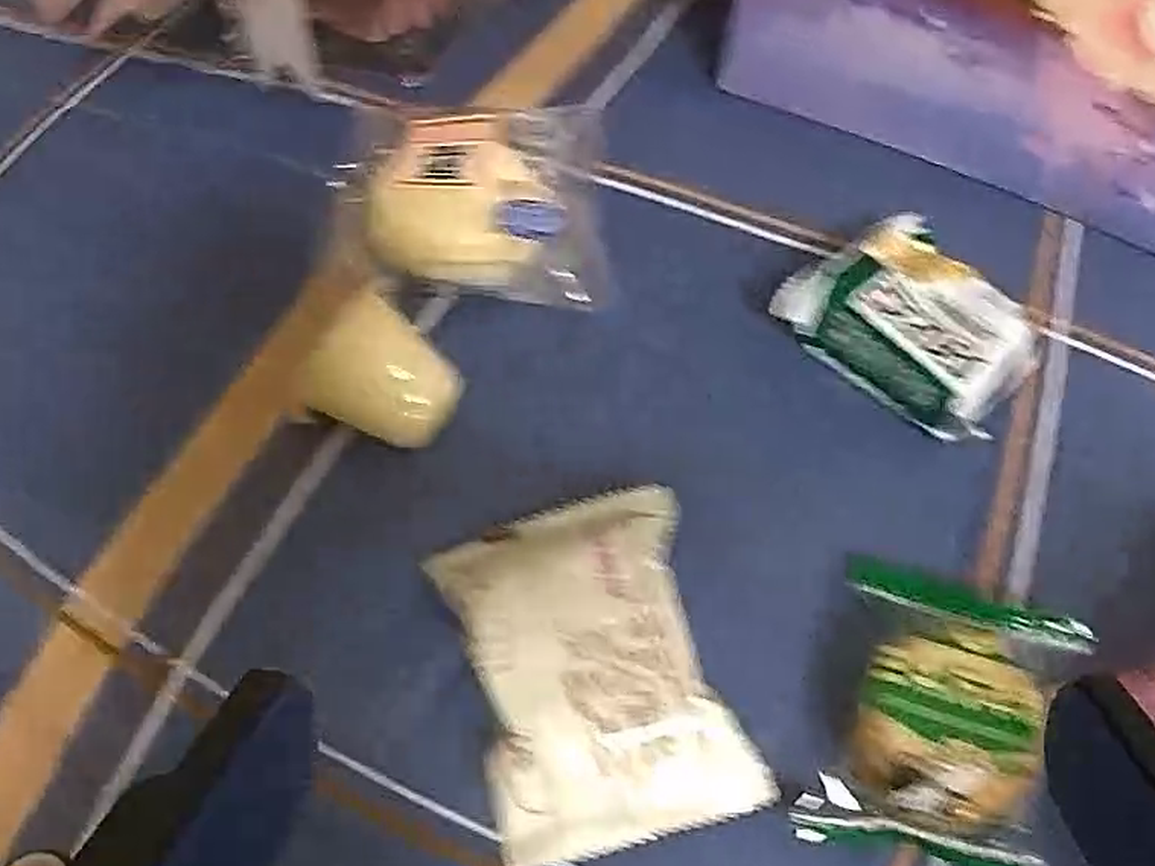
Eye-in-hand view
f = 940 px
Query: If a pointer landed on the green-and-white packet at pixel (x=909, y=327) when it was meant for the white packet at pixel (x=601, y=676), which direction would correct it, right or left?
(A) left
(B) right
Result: A
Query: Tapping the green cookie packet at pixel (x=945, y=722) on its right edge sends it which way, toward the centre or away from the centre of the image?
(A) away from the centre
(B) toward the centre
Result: B
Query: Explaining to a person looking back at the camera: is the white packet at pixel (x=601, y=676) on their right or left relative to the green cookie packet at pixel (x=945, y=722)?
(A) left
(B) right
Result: B
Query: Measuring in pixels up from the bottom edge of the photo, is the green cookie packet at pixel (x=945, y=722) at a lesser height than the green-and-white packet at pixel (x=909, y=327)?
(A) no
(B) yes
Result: B
